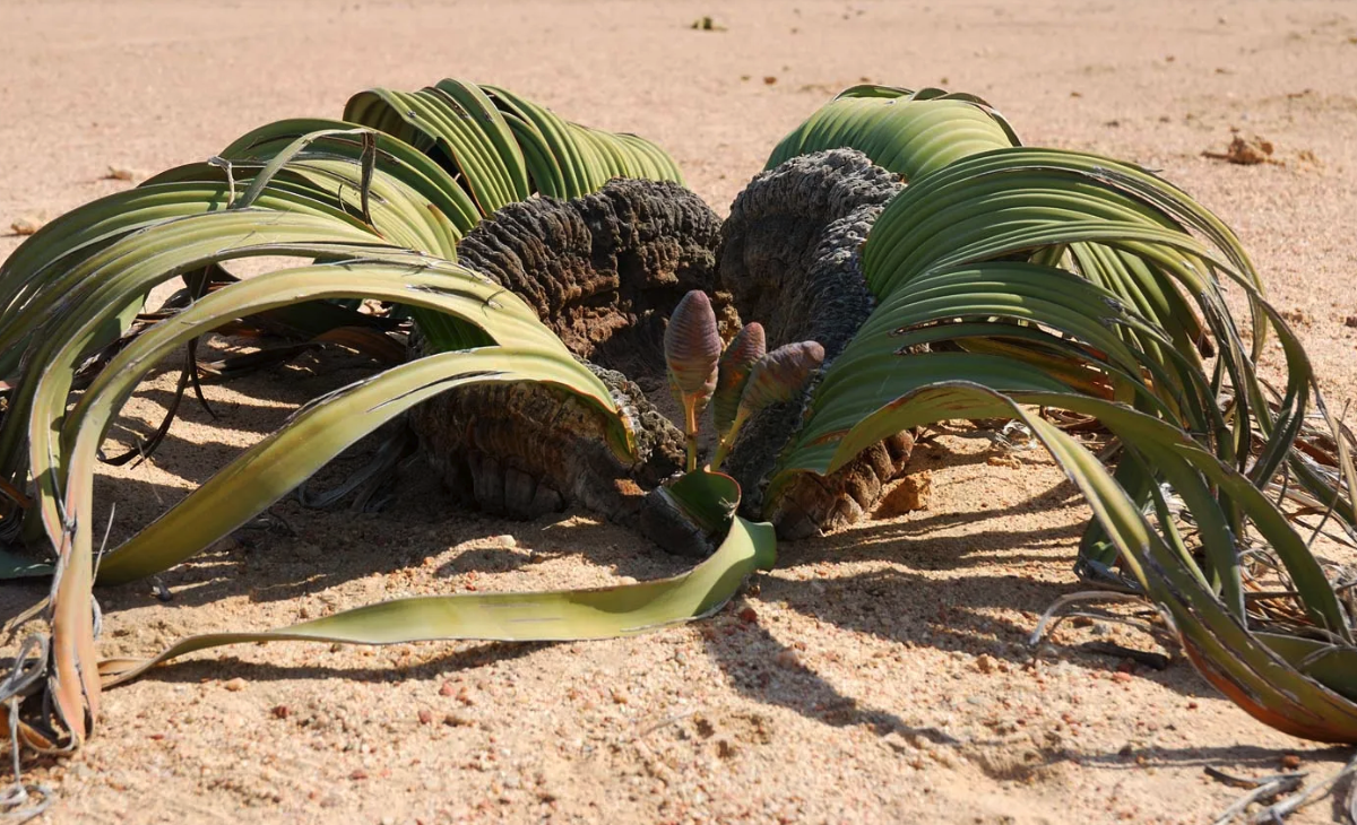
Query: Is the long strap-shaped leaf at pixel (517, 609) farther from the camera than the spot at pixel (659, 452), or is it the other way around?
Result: the spot at pixel (659, 452)
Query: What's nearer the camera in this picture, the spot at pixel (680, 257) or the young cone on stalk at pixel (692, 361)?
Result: the young cone on stalk at pixel (692, 361)
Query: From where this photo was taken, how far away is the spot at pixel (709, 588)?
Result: 1.166 metres
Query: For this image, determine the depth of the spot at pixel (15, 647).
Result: 1.135 metres
